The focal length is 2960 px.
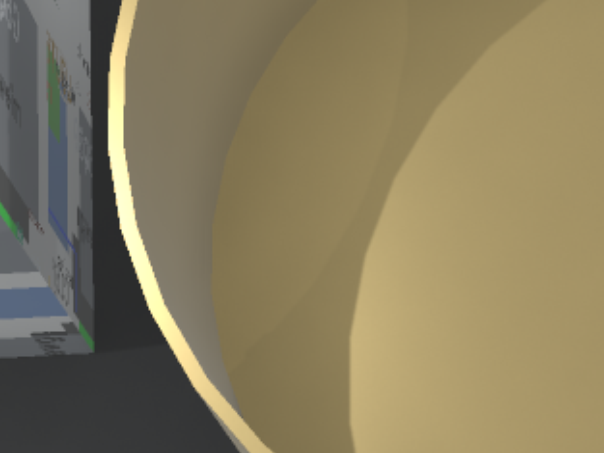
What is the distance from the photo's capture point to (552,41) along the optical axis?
2.261 ft

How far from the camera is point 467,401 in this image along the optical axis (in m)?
0.67

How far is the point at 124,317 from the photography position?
68.4cm

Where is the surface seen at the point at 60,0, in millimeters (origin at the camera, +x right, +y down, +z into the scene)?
(-54, -50, 664)

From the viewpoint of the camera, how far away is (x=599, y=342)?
668 millimetres

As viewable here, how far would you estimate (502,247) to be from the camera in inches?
26.62

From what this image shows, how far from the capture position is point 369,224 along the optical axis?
681mm

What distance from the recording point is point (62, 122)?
2.156ft

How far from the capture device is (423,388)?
0.67 metres

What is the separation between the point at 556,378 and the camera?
66.6 cm

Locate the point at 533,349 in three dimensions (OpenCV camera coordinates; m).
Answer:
(0.052, 0.028, 0.669)
